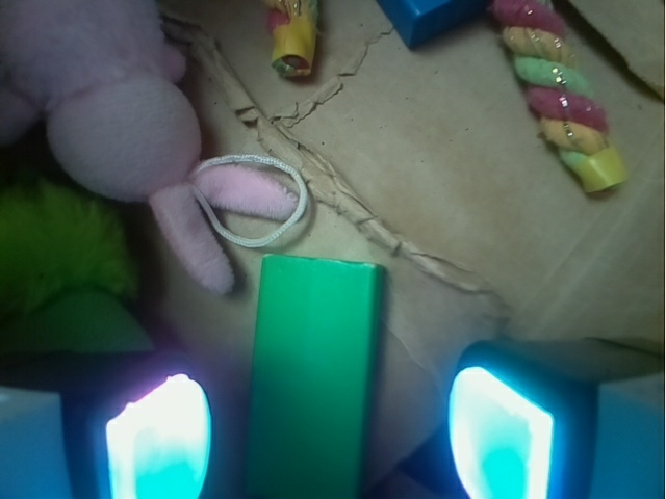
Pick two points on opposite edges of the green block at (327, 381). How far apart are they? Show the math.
Real size ≈ 3.2 cm
Endpoints: (253, 374), (370, 386)
Size in pixels = √((370 - 253)² + (386 - 374)²) = 118 px
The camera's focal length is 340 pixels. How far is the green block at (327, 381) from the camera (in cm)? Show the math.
Depth = focal length · real size / size in pixels = 340 · 3.2 / 118 = 9.2 cm
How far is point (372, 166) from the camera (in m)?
0.114
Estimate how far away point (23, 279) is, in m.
0.081
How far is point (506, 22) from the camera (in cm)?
10.6
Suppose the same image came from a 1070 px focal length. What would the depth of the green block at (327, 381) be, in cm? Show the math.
Depth = focal length · real size / size in pixels = 1070 · 3.2 / 118 = 29.0 cm
